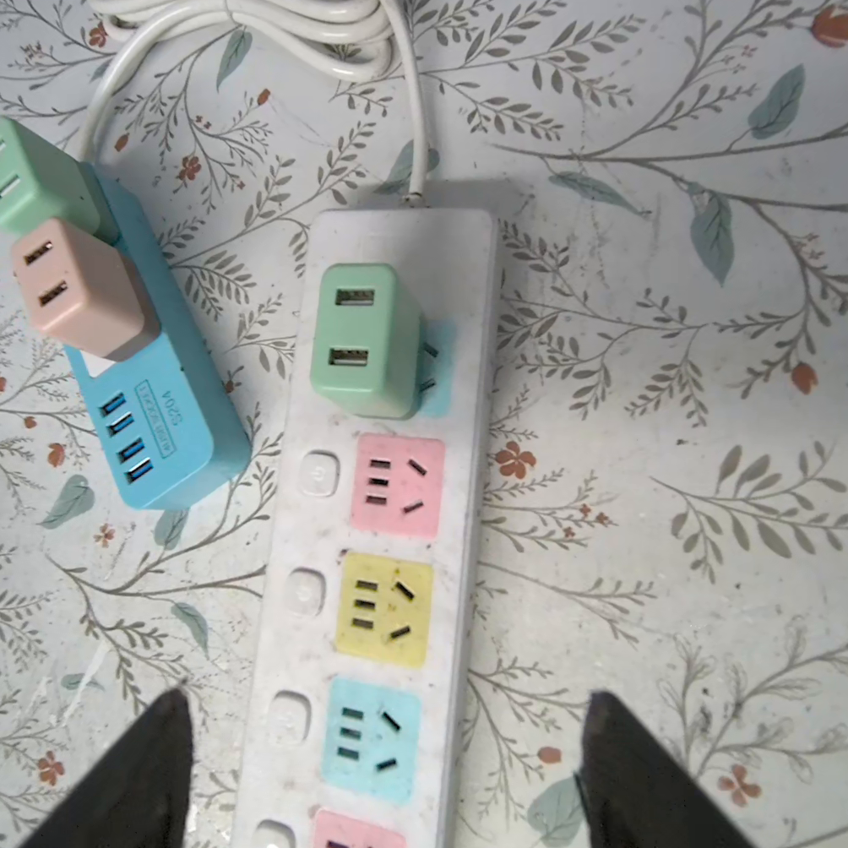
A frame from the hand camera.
The white power strip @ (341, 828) is to the right of the end effector, true? No
depth of the white power strip
Give it in centimetres. 19.9 cm
wrist cam says up or down from the gripper's centerline for the white power strip? Down
